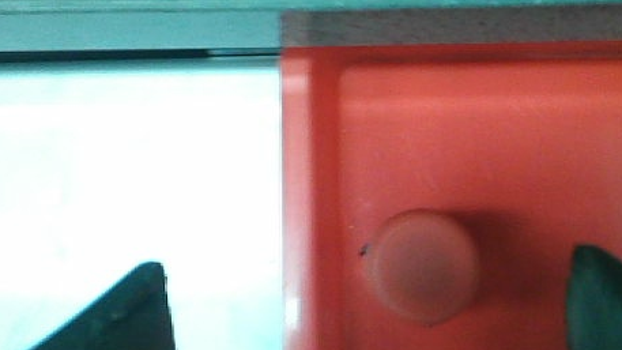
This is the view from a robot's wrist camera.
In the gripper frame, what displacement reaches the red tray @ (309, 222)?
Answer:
2.5 cm left / 5.6 cm down / 13.1 cm forward.
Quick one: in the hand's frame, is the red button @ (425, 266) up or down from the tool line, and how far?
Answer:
4.9 cm down.
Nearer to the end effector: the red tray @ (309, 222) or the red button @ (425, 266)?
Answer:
The red button.
